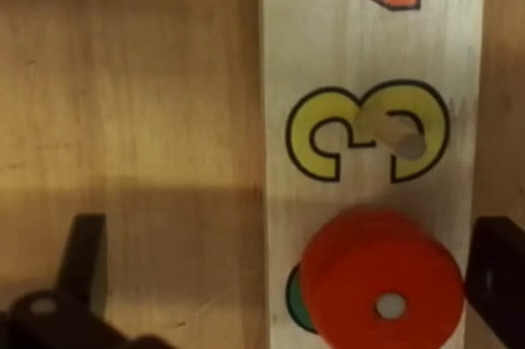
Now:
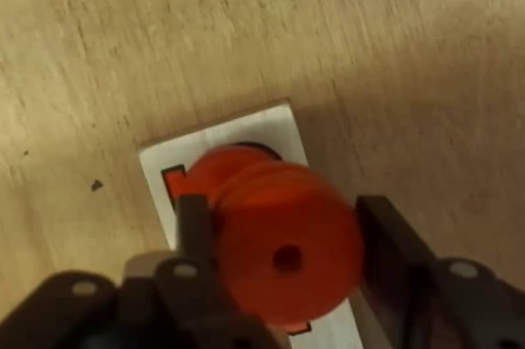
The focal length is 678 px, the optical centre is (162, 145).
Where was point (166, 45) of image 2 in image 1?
out of view
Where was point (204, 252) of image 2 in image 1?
on the gripper
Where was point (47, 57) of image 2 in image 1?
out of view
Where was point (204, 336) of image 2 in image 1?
on the gripper
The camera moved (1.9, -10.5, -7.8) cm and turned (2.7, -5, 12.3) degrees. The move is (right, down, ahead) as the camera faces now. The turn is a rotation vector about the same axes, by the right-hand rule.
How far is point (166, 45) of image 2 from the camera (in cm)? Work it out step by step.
In image 1: out of view, so can't triangulate
Estimated depth ≈ 23.0 cm
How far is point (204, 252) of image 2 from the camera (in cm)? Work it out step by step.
In image 1: it moves with the camera, so can't triangulate
Estimated depth ≈ 13.5 cm
